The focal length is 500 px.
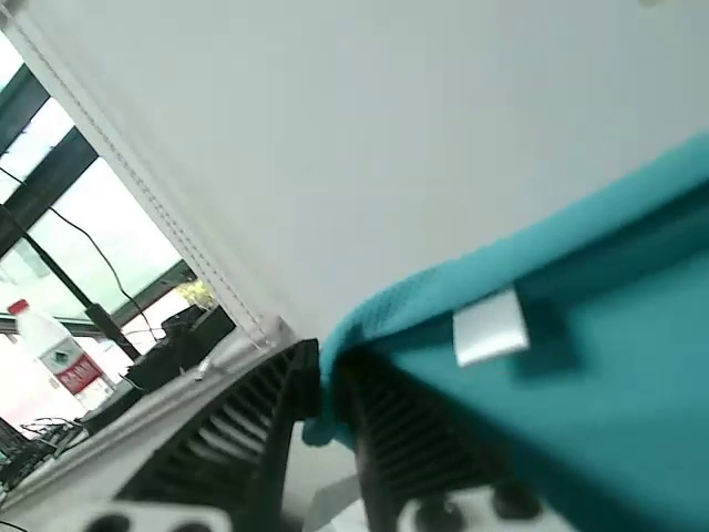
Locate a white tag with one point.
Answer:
[489, 326]

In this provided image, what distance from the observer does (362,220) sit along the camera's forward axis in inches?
24.46

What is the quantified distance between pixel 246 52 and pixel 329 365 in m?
0.576

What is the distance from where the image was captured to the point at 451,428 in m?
0.096

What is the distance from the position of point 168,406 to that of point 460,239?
0.535 metres

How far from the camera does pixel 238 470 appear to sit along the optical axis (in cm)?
8.5

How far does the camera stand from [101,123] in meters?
0.695

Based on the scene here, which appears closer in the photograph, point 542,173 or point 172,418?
point 542,173

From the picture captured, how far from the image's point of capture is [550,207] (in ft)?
1.823

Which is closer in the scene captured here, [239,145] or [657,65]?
[657,65]

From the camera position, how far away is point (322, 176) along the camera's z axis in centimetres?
62.1

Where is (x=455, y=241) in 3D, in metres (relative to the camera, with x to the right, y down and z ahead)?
(0.122, -0.032, 0.595)

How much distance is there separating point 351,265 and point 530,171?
0.240m

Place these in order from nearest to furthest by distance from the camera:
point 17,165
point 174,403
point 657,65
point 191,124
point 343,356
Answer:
point 343,356, point 657,65, point 191,124, point 174,403, point 17,165

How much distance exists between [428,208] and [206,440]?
525 millimetres

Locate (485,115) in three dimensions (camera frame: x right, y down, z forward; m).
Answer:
(0.145, -0.166, 0.549)

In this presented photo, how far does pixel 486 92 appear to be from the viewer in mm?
543

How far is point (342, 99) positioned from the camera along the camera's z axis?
0.590 meters
